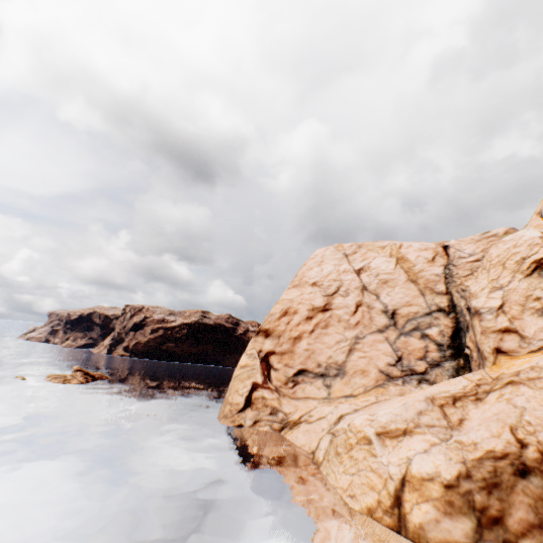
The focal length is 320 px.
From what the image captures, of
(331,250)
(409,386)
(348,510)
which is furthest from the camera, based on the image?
(331,250)

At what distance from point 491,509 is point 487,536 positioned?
1.23 meters

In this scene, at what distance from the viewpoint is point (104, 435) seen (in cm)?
2858

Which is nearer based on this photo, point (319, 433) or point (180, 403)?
point (319, 433)

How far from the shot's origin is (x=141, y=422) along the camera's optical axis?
33.5 metres

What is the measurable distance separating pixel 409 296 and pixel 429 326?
4940mm

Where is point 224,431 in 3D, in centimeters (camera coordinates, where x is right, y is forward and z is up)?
(-481, 3357, -1641)

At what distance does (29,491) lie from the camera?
18459mm

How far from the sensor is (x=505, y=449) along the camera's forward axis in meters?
18.6

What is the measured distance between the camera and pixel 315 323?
49.4m

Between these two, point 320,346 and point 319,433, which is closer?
point 319,433

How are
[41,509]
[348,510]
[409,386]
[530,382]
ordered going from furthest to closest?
[409,386] > [530,382] > [348,510] > [41,509]

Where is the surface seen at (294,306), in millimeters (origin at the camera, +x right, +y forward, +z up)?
(3621, 51507, -5644)

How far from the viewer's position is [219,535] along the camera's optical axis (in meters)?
16.5

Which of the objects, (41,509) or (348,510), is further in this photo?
(348,510)

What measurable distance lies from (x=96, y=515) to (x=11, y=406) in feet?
82.3

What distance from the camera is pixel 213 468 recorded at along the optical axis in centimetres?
2427

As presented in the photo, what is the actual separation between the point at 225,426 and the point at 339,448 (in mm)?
14448

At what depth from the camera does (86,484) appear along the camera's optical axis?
65.4 feet

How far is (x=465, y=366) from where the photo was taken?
123ft

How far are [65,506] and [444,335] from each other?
40.5m

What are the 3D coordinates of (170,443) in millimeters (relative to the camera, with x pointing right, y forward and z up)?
(-8867, 28501, -15038)

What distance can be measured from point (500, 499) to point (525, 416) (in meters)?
5.05
